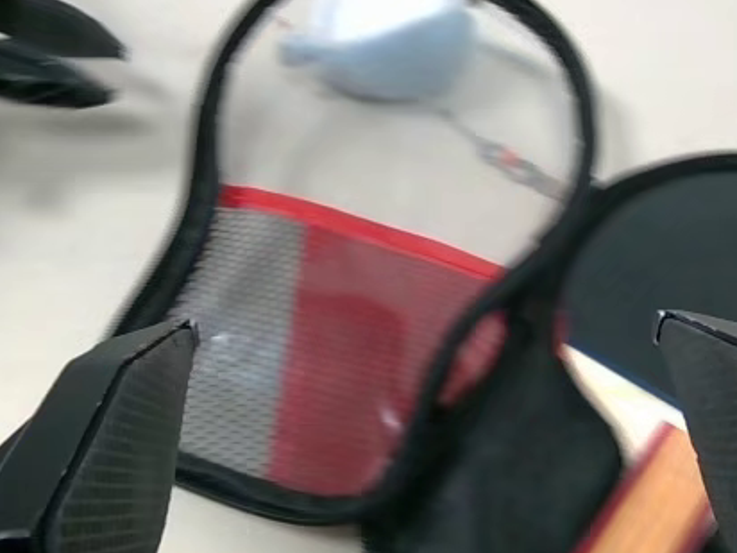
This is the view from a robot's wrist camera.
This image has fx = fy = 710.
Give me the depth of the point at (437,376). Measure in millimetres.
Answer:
241 mm
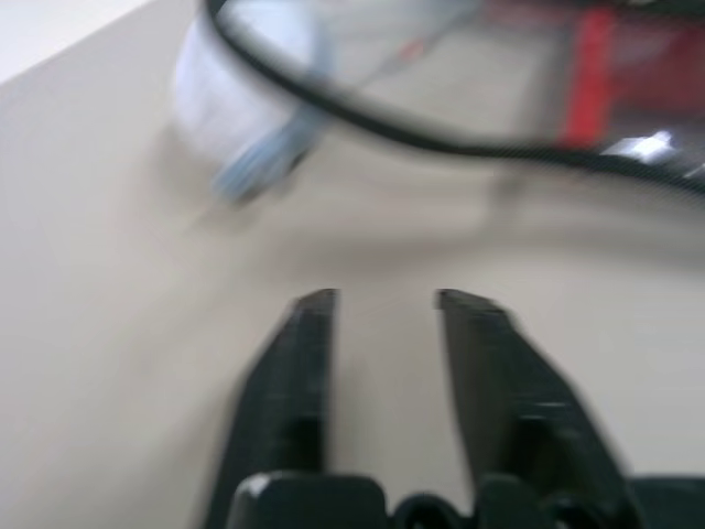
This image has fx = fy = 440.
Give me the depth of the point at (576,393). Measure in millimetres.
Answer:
73 mm
